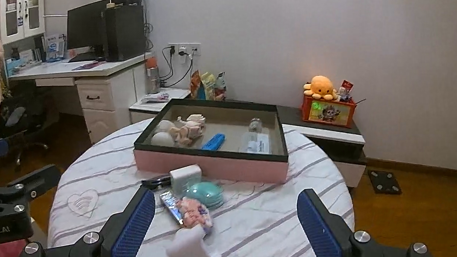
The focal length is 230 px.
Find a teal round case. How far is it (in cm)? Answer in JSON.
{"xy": [206, 193], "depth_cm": 33.6}
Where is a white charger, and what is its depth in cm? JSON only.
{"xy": [186, 175], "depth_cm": 35.9}
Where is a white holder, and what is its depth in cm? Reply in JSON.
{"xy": [188, 250], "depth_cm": 23.0}
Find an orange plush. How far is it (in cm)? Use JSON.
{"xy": [321, 87], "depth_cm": 121.7}
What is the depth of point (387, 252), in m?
0.063
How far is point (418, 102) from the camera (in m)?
1.231
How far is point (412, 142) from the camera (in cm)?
137.1
